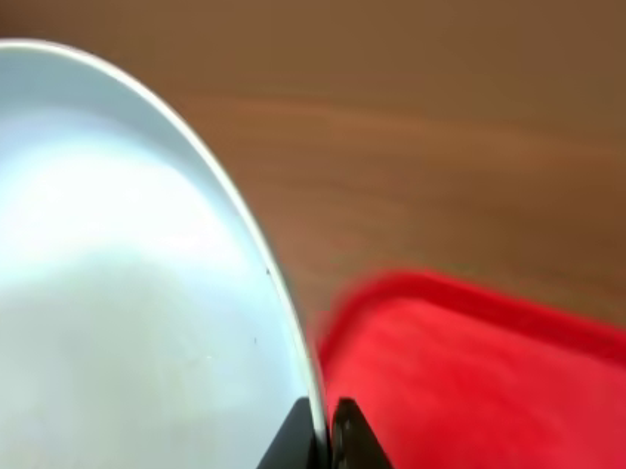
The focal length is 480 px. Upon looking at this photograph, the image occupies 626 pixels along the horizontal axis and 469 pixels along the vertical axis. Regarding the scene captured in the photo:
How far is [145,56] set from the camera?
0.541 meters

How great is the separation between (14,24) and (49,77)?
25.19 inches

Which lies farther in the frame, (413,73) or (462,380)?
(413,73)

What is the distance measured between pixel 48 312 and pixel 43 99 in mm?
54

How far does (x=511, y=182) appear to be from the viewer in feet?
1.143

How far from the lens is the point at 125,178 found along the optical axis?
11.9 centimetres

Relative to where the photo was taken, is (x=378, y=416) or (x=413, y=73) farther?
(x=413, y=73)

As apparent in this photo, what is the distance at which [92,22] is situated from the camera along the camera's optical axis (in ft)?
1.771

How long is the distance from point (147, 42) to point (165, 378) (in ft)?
1.614

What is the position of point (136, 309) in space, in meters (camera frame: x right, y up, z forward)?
(-0.043, -0.018, 0.117)

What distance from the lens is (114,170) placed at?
11.9 centimetres

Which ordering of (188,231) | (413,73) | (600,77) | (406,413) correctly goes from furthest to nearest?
(413,73) > (600,77) > (406,413) > (188,231)

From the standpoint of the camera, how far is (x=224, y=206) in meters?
0.113

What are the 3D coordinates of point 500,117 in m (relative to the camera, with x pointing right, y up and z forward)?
(0.149, 0.092, 0.376)

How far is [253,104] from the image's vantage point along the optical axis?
0.502 m

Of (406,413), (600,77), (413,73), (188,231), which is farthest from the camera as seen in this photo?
(413,73)

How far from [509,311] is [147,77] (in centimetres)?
48.5

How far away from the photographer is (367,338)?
0.949 feet

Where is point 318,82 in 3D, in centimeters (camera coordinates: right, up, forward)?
(0.6, 13.9, 44.1)

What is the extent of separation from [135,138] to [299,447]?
0.271 ft

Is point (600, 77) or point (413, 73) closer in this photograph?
point (600, 77)

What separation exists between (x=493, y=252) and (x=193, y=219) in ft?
0.813

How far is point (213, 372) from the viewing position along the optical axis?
4.25 inches
